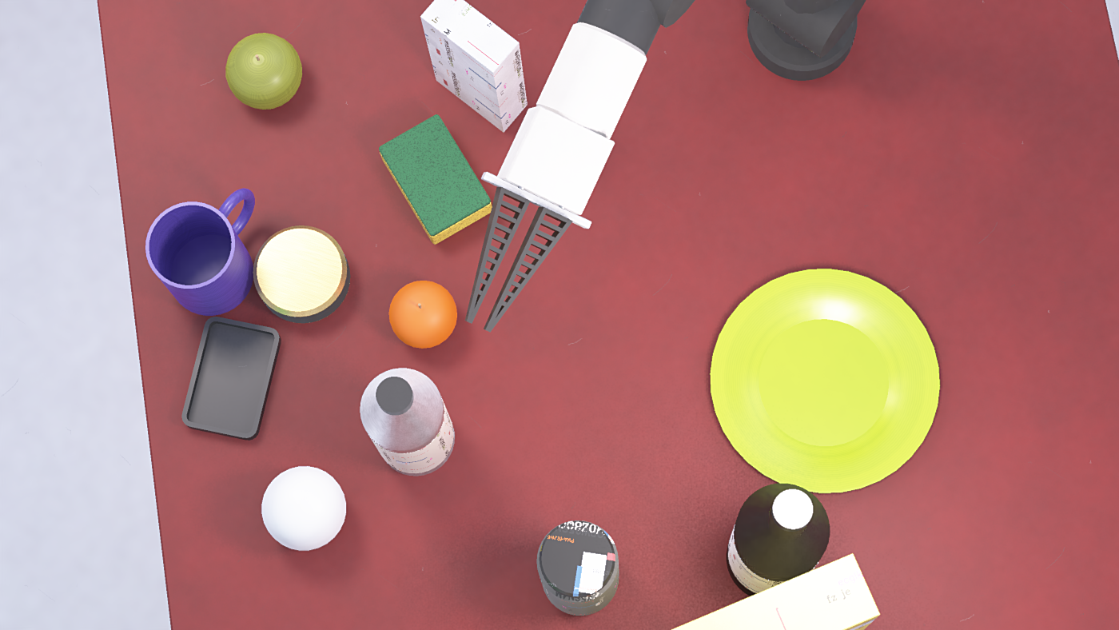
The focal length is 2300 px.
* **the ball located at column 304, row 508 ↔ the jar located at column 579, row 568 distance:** 25 cm.
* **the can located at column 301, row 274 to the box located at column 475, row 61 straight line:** 26 cm.
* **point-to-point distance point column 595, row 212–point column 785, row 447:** 28 cm.
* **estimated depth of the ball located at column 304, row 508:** 199 cm.
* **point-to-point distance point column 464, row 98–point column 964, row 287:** 49 cm.
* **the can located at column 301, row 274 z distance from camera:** 207 cm.
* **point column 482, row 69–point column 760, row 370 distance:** 37 cm.
